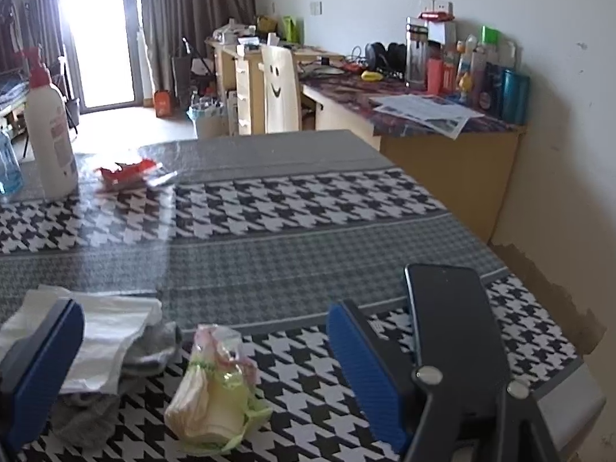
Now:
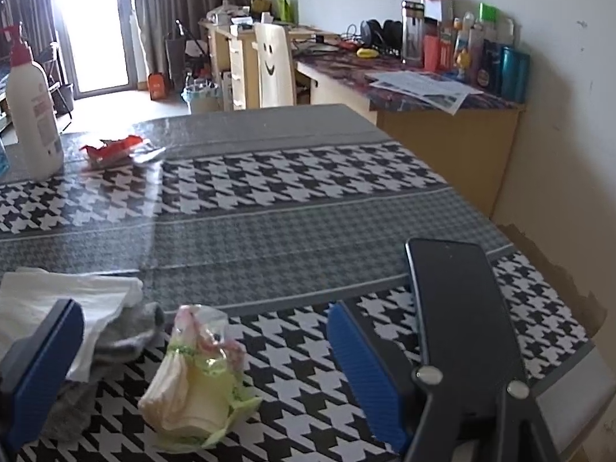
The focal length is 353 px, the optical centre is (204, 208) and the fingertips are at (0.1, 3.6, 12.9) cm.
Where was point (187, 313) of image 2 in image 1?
[206, 332]
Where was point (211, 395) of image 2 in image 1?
[228, 405]
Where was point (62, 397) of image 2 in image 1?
[90, 408]
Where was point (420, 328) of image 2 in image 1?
[417, 347]
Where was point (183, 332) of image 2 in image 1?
[203, 349]
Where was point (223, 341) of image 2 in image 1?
[238, 358]
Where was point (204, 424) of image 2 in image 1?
[222, 432]
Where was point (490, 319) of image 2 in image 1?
[483, 335]
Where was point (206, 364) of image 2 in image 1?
[223, 378]
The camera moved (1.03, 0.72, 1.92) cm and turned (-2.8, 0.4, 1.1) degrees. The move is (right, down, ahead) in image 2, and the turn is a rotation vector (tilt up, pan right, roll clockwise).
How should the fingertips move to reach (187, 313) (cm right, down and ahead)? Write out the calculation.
In image 1: (206, 332)
Lens distortion: small
Corrected for the turn = (206, 332) rotated by (2.8, -0.4, -1.1) degrees = (206, 313)
Shift in x = 206 - 187 = 19 px
Pixels from centre = 206 - 204 = 2 px
Depth = (focal length * move right - pixels from centre * move ahead) / shift = (353 * 1.03 - 2 * 1.92) / 19 = (363.59 - 3.84) / 19 = 359.75 / 19 = 18.9 cm
Right of the camera: about -1.0 cm
Down from the camera: about 5.8 cm
From the fingertips = (right, down, depth) - fingertips = (-1.0, 5.8, 18.9) - (0.1, 3.6, 12.9) = (-1.1, 2.2, 6.0) cm
Would closing now pinch that exact spot? no
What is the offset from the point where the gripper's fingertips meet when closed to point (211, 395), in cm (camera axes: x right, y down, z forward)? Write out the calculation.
In image 1: (228, 405)
Lens distortion: too large to triangulate
Estimated depth: about 14.7 cm
Right of the camera: about 0.3 cm
Down from the camera: about 8.7 cm
From the fingertips = (right, down, depth) - fingertips = (0.3, 8.7, 14.7) - (0.1, 3.6, 12.9) = (0.2, 5.1, 1.8) cm
Would closing now pinch that exact spot? no
